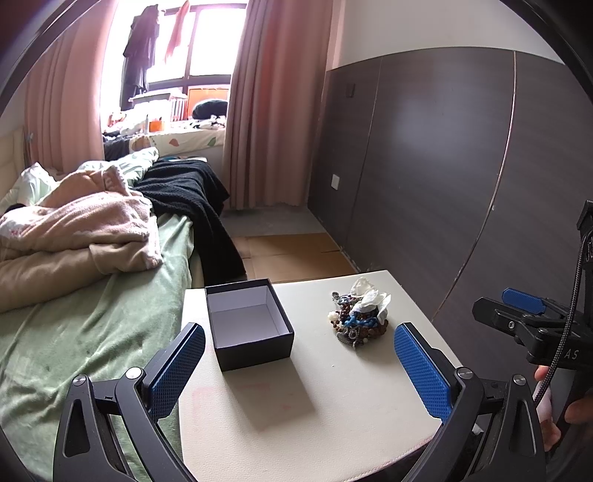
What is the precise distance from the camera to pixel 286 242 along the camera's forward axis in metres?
1.41

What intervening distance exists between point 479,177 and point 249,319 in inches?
29.14

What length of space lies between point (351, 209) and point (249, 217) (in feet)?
2.51

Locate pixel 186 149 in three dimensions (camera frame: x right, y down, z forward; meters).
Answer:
(-0.809, -0.783, 1.374)

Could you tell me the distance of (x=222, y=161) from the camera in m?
1.46

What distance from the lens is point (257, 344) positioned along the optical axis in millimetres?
261

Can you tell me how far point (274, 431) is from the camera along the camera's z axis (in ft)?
0.69

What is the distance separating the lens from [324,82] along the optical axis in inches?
52.14

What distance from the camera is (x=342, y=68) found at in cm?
110.4

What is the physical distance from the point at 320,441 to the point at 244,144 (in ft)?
5.16

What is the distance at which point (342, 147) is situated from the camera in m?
1.26

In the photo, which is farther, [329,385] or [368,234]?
[368,234]

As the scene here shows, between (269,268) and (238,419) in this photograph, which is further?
(269,268)

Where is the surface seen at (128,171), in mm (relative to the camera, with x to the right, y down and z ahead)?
(-829, -422, 821)

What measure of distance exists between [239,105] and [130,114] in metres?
1.49

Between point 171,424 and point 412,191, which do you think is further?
point 412,191

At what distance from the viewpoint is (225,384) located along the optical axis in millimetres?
255

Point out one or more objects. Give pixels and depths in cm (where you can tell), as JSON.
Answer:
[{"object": "bed", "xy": [74, 326]}, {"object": "cream tabletop", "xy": [334, 400], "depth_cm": 25.4}, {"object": "black box", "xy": [249, 323], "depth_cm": 34.7}]
